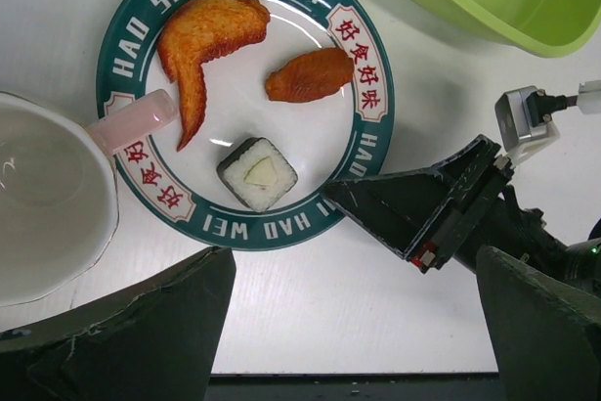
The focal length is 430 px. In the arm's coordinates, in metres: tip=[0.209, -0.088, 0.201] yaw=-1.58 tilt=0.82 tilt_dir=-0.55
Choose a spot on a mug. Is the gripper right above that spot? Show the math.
Mug: at (27, 201)
Where the gripper would land: (244, 191)
Gap right in the picture ≈ -0.122 m
Gap up in the picture ≈ 0.000 m
Picture right, in the arm's axes = (cos(yaw), sin(yaw)) = (cos(-1.58), sin(-1.58)) = (-0.009, -1.000)
Picture up, in the arm's axes = (-sin(yaw), cos(yaw)) = (1.000, -0.009)
Move = gap right × picture right + gap up × picture up = -0.122 × (-0.009, -1.000) + 0.000 × (1.000, -0.009) = (0.001, 0.122) m
Target = tip + move = (0.209, -0.088) + (0.001, 0.122) = (0.210, 0.034) m
Distance to move = √(0.001² + 0.122²) = 0.122 m
Lined up (within 0.02 m)? 0.122 ≥ 0.02, so no
